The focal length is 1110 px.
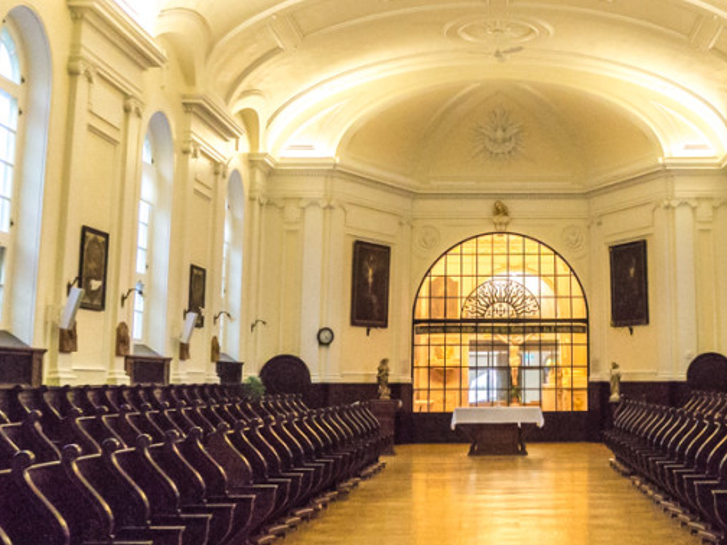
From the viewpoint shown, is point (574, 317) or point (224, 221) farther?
point (574, 317)

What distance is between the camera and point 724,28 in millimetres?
17354

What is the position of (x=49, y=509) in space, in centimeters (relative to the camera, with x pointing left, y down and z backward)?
(121, 91, -457)

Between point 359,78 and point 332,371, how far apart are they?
599 centimetres

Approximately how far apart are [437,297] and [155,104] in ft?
35.5

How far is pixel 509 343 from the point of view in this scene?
989 inches

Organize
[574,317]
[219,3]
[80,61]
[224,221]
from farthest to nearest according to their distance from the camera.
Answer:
[574,317], [224,221], [219,3], [80,61]

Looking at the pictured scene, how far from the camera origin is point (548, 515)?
33.8 feet

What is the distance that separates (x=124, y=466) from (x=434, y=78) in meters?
18.0

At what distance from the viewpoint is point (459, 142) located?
25.7 meters

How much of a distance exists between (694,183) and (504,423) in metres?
7.11

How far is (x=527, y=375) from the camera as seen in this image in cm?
2490

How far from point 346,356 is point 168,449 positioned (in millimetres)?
17183

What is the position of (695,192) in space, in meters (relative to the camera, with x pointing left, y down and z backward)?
(-6.98, -1.66, -22.66)

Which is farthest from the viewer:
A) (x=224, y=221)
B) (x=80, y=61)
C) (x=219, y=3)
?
(x=224, y=221)

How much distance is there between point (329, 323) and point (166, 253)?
6658 millimetres

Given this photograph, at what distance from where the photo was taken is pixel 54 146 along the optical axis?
12824mm

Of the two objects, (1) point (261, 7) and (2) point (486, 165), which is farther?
(2) point (486, 165)

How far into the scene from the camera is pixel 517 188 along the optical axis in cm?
2558

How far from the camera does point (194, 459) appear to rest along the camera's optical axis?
6918 millimetres

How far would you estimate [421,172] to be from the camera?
2588 centimetres

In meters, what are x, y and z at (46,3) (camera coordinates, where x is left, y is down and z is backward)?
(3.49, -2.98, -12.40)
